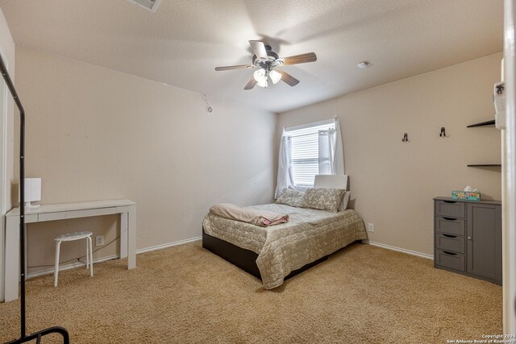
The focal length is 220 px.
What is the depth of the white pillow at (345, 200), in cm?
356.1
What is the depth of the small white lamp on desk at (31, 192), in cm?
216.2
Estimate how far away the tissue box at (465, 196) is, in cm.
250.0
